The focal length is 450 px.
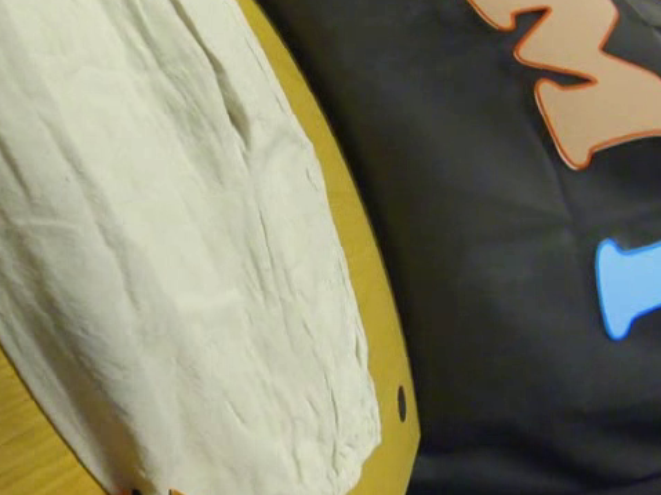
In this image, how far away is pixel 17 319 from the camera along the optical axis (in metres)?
0.095

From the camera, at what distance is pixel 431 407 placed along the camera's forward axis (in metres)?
0.754

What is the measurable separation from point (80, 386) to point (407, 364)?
2.231ft

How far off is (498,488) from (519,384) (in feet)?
0.989

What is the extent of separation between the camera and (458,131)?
0.631 m

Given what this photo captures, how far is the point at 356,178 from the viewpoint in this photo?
28.23 inches

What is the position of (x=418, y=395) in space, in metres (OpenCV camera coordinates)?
(0.177, 0.284, 0.756)

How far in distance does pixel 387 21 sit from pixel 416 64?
0.111 meters

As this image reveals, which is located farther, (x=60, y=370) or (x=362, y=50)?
(x=362, y=50)

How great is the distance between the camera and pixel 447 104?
0.631 metres

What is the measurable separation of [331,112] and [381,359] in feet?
1.430

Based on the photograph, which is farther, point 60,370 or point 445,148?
point 445,148

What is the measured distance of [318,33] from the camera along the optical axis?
2.320 ft

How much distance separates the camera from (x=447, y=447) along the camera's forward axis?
30.39 inches

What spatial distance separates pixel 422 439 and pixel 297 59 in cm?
79.7

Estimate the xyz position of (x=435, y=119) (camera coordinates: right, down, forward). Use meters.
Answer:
(0.174, -0.217, 0.642)

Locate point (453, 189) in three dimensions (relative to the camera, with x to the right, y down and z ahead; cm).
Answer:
(19.3, -10.1, 65.6)

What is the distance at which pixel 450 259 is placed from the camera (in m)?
0.682

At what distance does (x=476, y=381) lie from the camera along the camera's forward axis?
70.5 centimetres

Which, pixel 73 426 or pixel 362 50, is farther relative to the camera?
pixel 362 50

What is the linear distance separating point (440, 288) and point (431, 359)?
0.453ft
